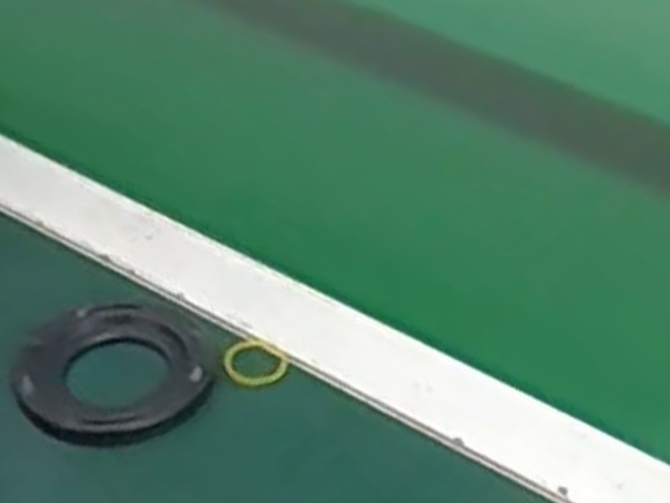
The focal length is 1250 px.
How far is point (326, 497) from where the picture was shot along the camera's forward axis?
461mm

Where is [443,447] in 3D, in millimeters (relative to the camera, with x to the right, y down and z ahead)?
(43, 77, 481)

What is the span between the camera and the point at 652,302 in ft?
2.48

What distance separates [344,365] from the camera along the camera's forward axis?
20.35 inches

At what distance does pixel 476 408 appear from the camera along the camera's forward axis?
0.50 m

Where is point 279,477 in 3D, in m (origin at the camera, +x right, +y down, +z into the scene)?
(-0.020, 0.085, 0.470)

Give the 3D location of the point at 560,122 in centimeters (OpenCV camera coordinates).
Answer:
(13.3, -7.5, 72.7)

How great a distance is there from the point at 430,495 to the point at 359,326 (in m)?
0.10

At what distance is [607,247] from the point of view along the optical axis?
75.8cm

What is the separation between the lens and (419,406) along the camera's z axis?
0.50m

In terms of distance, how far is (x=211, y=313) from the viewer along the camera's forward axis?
540 millimetres

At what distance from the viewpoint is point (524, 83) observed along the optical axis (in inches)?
28.76

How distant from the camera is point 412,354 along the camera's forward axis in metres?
0.53

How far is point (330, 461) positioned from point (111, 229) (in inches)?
7.17

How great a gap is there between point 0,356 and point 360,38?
1.181ft
